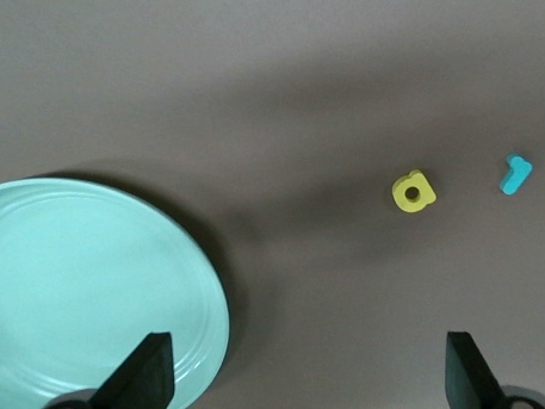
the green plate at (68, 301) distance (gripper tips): 23.5 cm
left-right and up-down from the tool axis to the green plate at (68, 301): 17.7 cm to the left, then 4.3 cm down
